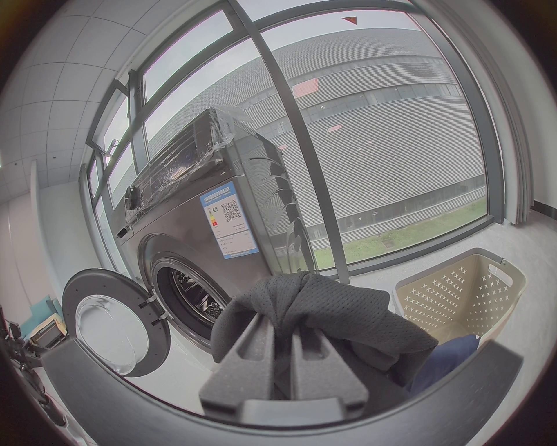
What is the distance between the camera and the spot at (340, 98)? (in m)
0.722 meters

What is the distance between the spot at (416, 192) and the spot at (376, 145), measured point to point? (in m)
0.411 meters

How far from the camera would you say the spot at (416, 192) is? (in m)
0.761 meters

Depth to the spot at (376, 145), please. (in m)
0.755 meters

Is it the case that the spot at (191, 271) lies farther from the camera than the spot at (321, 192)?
Nope

